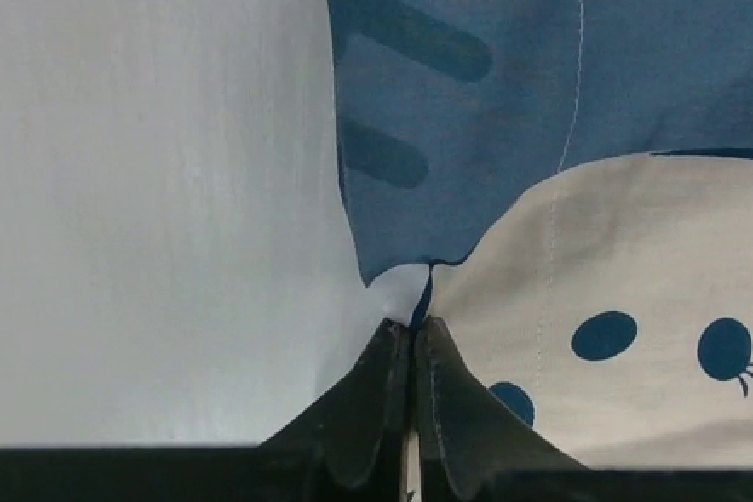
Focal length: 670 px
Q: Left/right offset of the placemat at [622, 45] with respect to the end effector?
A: From here, 0.041 metres to the right.
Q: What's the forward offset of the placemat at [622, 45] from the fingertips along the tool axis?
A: Looks like 0.035 metres.
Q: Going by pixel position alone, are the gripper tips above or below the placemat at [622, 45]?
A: The gripper tips appear below the placemat at [622, 45] in the picture.
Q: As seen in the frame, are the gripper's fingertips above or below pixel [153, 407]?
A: The gripper's fingertips appear above pixel [153, 407] in the frame.
